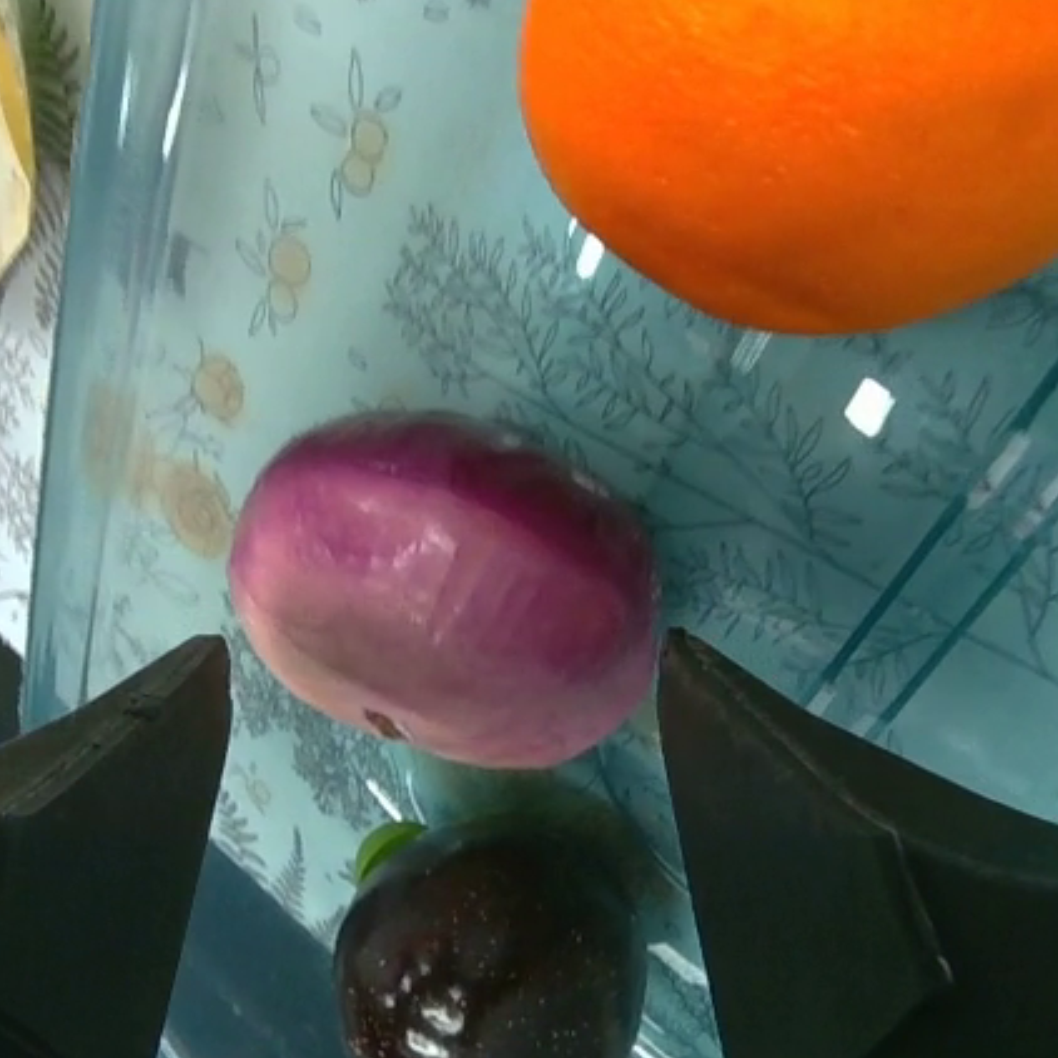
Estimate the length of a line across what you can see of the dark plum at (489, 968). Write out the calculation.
Physical span ≈ 6.4 cm
Endpoints: (334, 968), (645, 968)
Span in the image = 645 - 334 = 311 px
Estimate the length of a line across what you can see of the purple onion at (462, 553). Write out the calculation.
Physical span ≈ 5.4 cm
Endpoints: (396, 736), (503, 442)
Span in the image = √((503 - 396)² + (736 - 442)²) = 313 px
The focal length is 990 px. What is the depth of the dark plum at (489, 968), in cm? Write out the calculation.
Distance = focal length × physical span / span in the image = 990 × 6.4 / 311 = 20.4 cm
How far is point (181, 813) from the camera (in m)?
0.123
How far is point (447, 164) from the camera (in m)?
0.196
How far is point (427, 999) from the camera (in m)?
0.189
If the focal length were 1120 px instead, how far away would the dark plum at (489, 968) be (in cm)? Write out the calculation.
Distance = focal length × physical span / span in the image = 1120 × 6.4 / 311 = 23.0 cm
